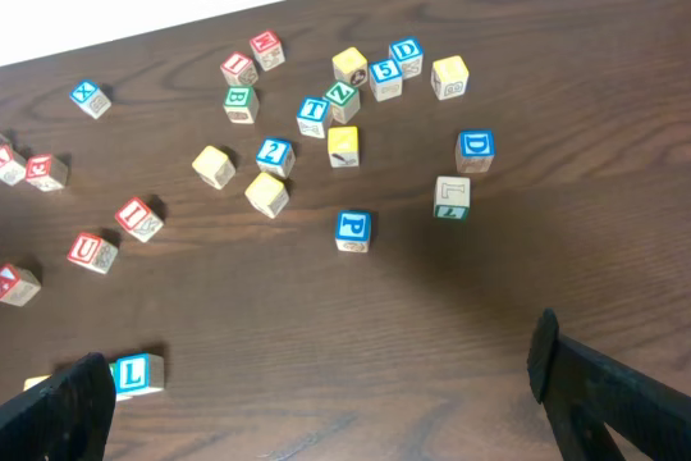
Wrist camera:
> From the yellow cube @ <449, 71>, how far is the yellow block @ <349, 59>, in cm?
11.1cm
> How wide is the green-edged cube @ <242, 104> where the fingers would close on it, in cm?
4.0cm
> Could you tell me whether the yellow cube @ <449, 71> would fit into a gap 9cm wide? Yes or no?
yes
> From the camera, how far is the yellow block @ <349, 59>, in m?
0.470m
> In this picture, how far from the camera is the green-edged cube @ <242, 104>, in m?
0.468m
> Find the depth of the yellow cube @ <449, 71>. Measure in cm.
44.3cm
